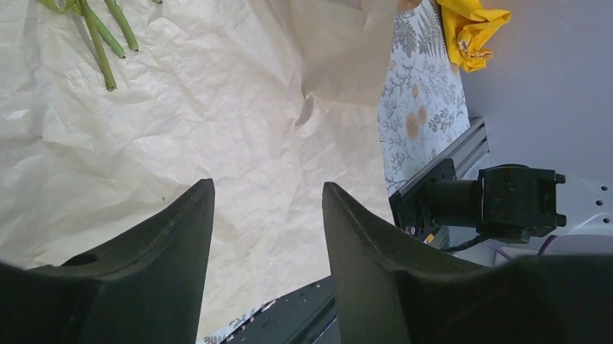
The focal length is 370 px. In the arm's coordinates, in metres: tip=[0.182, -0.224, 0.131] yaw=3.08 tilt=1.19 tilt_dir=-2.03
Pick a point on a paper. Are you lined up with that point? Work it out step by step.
Paper: at (52, 158)
Spot straight below the gripper: (142, 192)
Error right in the picture: about -0.053 m
Error up in the picture: about 0.017 m
Picture right, in the arm's axes = (cos(yaw), sin(yaw)) = (cos(3.08), sin(3.08)) = (-0.998, 0.062)
Picture up, in the arm's axes = (-sin(yaw), cos(yaw)) = (-0.062, -0.998)
Move = error right * picture right + error up * picture up = -0.053 * (-0.998, 0.062) + 0.017 * (-0.062, -0.998) = (0.052, -0.020) m
Goal = tip + move = (0.182, -0.224) + (0.052, -0.020) = (0.234, -0.244) m
Length of the move = sqrt(0.052^2 + (-0.020)^2) = 0.056 m
Lined up (within 0.02 m)? 0.056 >= 0.02, so no
